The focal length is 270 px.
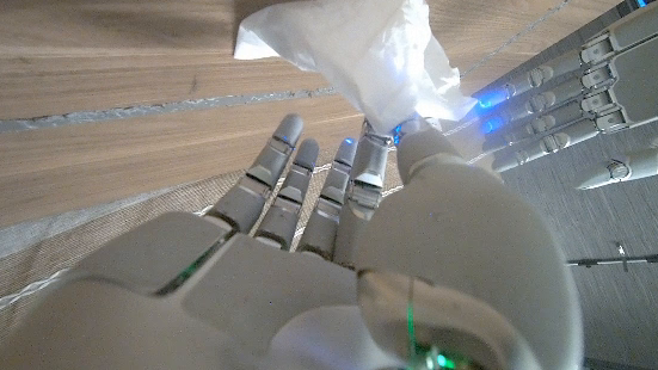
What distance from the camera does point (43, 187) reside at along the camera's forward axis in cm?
30.5

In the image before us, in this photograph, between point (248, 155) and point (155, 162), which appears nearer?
point (155, 162)

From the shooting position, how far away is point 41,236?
0.382 metres

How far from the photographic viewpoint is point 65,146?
0.825 ft

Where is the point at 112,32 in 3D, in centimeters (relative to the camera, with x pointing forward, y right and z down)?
(16.8, -13.3, -8.6)

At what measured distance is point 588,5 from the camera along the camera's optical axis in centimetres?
43.4

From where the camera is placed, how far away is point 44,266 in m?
0.375

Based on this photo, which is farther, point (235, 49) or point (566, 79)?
point (566, 79)

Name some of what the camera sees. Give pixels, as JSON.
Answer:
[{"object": "bunched tissue", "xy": [360, 42]}]

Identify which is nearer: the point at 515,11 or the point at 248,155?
the point at 515,11

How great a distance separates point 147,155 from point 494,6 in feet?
1.468

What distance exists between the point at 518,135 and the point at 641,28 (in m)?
0.111

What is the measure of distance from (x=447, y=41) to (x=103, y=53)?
1.197 feet

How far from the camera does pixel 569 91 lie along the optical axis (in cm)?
25.5

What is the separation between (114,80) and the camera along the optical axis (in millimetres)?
203

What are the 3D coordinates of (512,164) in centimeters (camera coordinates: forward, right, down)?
(28.4, 19.8, -2.0)

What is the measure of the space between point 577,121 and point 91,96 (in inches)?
16.75

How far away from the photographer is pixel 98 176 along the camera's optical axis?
32.6 cm
